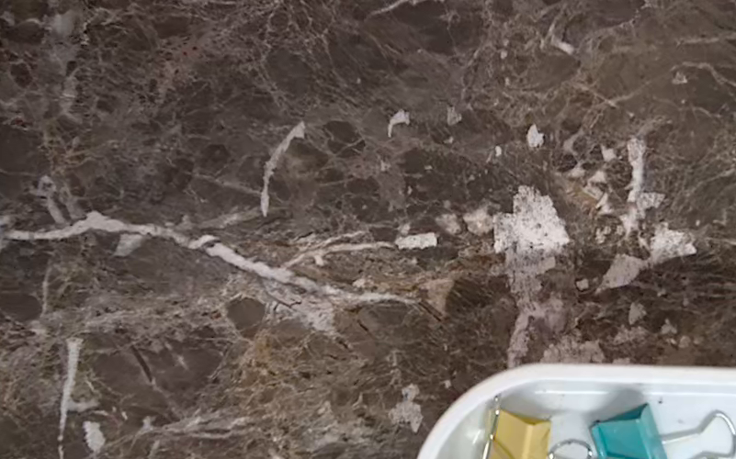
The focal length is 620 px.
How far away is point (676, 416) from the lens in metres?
0.24

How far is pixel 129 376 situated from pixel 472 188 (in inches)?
6.59

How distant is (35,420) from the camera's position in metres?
0.31

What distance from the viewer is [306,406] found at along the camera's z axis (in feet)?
0.93

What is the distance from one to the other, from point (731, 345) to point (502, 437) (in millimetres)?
109

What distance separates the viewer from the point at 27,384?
30.9 cm

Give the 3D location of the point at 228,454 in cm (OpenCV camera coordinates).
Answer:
(-5.7, 9.2, 28.8)

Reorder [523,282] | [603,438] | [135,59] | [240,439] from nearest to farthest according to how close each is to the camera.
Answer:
1. [603,438]
2. [523,282]
3. [240,439]
4. [135,59]

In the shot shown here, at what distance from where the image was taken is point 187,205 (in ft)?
0.98

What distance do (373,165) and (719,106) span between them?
0.16 meters

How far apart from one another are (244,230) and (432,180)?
8.5cm

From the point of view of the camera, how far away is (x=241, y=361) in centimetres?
29.0

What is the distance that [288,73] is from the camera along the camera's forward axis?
11.61 inches

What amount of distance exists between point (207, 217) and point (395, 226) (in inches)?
3.25

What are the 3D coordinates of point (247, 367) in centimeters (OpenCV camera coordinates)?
(-4.9, 5.7, 28.9)

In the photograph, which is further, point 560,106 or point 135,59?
point 135,59

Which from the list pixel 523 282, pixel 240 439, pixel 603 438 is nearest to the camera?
pixel 603 438

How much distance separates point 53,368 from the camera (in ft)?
1.01

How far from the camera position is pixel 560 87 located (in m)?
0.27

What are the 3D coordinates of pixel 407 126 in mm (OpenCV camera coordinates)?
(19, -43, 282)

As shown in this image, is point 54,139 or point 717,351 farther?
point 54,139

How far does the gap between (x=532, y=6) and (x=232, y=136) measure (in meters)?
0.14

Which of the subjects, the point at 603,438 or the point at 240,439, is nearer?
the point at 603,438
